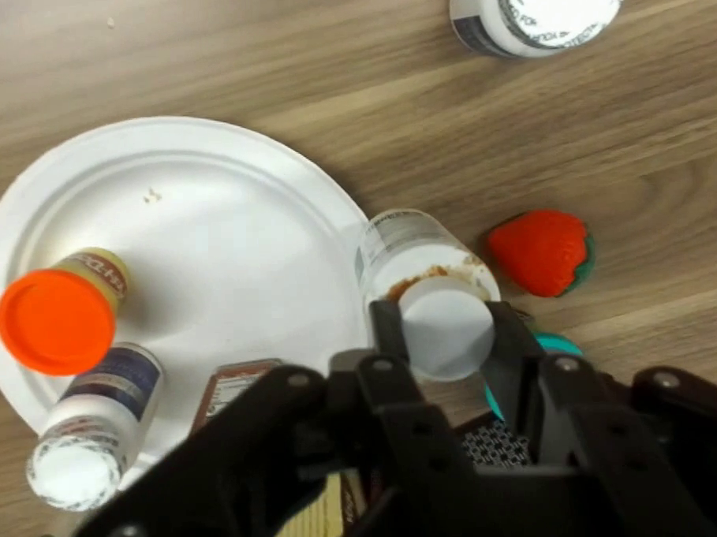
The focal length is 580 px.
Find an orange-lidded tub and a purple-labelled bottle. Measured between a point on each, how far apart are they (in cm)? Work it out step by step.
Orange-lidded tub: at (57, 317), depth ≈ 26.1 cm
Purple-labelled bottle: at (99, 426), depth ≈ 25.8 cm
Difference in the image plane ≈ 5.2 cm
Depth difference = 26.1 − 25.8 = 0.3 cm
Distance = √(difference in the image plane² + depth difference²) = √(5.2² + 0.3²) = 5.2 cm
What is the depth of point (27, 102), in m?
0.281
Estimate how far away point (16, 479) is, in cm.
35.7
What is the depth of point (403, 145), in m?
0.291
